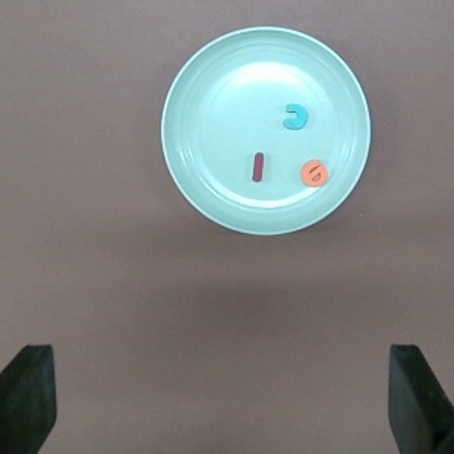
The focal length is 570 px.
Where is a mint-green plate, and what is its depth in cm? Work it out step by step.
Location: (230, 95)
Endpoints: (161, 130), (369, 130)
Apparent size = 369 - 161 = 208 px
Actual size ≈ 19.6 cm
Depth = focal length · actual size / apparent size = 570 · 19.6 / 208 = 53.7 cm
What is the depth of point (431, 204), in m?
0.56
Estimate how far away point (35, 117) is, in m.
0.57
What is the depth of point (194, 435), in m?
0.59
